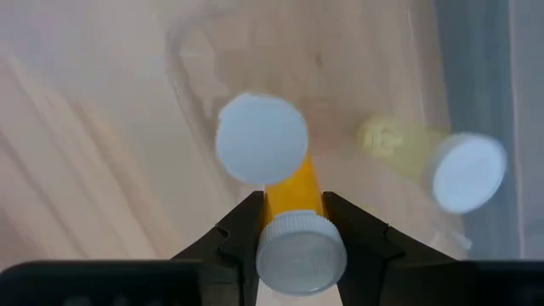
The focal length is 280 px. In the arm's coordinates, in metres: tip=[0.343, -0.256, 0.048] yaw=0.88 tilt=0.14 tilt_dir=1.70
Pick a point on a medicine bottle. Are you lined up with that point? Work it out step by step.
Medicine bottle: at (301, 252)
Spot straight below the gripper: (297, 200)
Error right in the image ≈ -0.006 m
Error up in the image ≈ -0.001 m
Image right, in the arm's axes = (cos(yaw), sin(yaw)) = (cos(0.88), sin(0.88)) = (0.637, 0.771)
Image up, in the arm's axes = (-sin(yaw), cos(yaw)) = (-0.771, 0.637)
Move = error right · image right + error up · image up = -0.006 · (0.637, 0.771) + (-0.001) · (-0.771, 0.637) = (-0.003, -0.005) m
Target = tip + move = (0.343, -0.256) + (-0.003, -0.005) = (0.340, -0.261) m
Distance to move = √((-0.003)² + (-0.005)²) = 0.006 m
Lined up (within 0.02 m)? 0.006 < 0.02, so yes
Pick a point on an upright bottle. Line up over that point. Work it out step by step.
Upright bottle: at (261, 138)
Spot straight below the gripper: (297, 200)
Error right in the image ≈ -0.016 m
Error up in the image ≈ 0.029 m
Image right, in the arm's axes = (cos(yaw), sin(yaw)) = (cos(0.88), sin(0.88)) = (0.637, 0.771)
Image up, in the arm's axes = (-sin(yaw), cos(yaw)) = (-0.771, 0.637)
Move = error right · image right + error up · image up = -0.016 · (0.637, 0.771) + 0.029 · (-0.771, 0.637) = (-0.033, 0.006) m
Target = tip + move = (0.343, -0.256) + (-0.033, 0.006) = (0.310, -0.250) m
Distance to move = √((-0.033)² + 0.006²) = 0.034 m
Lined up before the move (within 0.02 m)? 0.034 ≥ 0.02, so no
